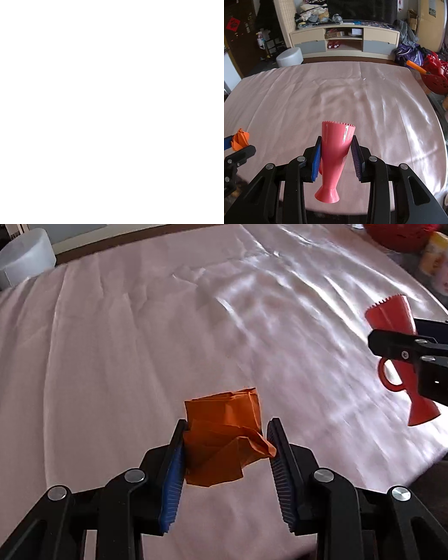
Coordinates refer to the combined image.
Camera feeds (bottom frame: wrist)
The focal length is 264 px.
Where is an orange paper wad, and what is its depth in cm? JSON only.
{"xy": [226, 440], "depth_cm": 9.8}
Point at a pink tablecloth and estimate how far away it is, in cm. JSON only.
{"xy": [110, 342], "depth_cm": 29.2}
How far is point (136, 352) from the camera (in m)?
0.284
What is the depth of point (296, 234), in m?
0.470
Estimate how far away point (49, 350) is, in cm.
28.0
